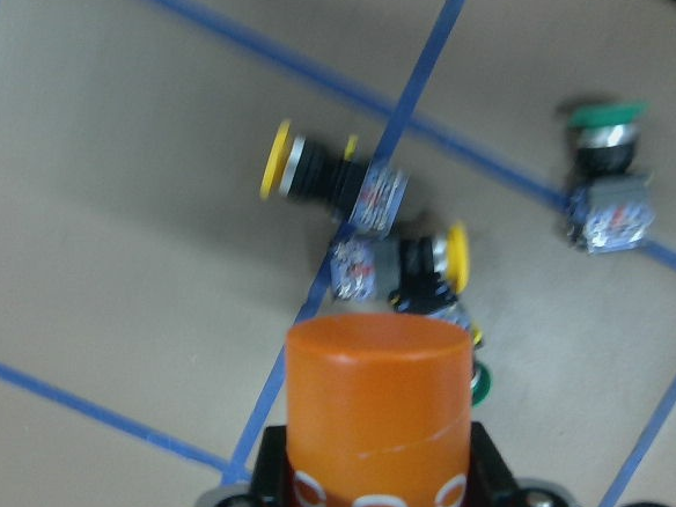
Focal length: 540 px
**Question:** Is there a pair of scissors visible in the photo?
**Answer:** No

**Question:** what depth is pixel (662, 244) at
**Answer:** 34 centimeters

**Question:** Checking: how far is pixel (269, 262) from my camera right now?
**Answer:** 34 centimeters

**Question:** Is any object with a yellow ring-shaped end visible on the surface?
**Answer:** Yes

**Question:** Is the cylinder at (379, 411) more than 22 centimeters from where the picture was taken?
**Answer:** No

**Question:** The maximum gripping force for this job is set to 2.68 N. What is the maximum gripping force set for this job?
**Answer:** The maximum gripping force is set to 2.68 N.

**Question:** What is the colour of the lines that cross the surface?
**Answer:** Blue

